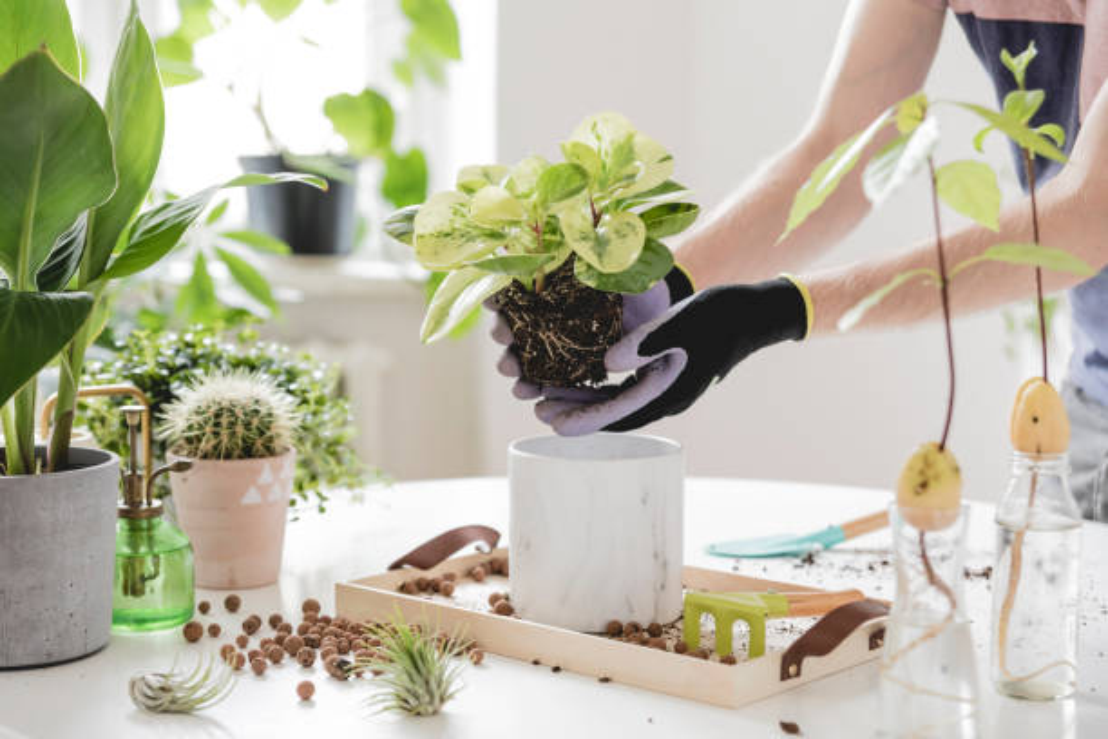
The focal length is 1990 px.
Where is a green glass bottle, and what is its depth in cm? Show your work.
Position in the image: (149, 553)
Edge pixels: (136, 406), (156, 629)
Size in the image = sqrt((156 - 136)**2 + (629 - 406)**2) = 224 px
Actual size ~ 16.3 cm
Depth = focal length * actual size / size in the image = 1990 * 16.3 / 224 = 144.8 cm
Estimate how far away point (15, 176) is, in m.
1.253
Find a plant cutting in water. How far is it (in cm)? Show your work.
Position in the image: (971, 200)
Edge pixels: (922, 689), (944, 102)
Size in the image = sqrt((944 - 922)**2 + (689 - 102)**2) = 587 px
Actual size ~ 32.7 cm
Depth = focal length * actual size / size in the image = 1990 * 32.7 / 587 = 110.9 cm
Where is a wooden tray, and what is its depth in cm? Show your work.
Position in the image: (629, 658)
Edge pixels: (335, 604), (873, 658)
Size in the image = sqrt((873 - 335)**2 + (658 - 604)**2) = 541 px
Actual size ~ 36.2 cm
Depth = focal length * actual size / size in the image = 1990 * 36.2 / 541 = 133.2 cm
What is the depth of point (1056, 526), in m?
1.236
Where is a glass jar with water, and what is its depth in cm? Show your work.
Position in the image: (1036, 582)
Edge pixels: (1032, 698), (1040, 455)
Size in the image = sqrt((1040 - 1032)**2 + (698 - 455)**2) = 243 px
Actual size ~ 15.2 cm
Depth = focal length * actual size / size in the image = 1990 * 15.2 / 243 = 124.5 cm
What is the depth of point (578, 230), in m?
1.308
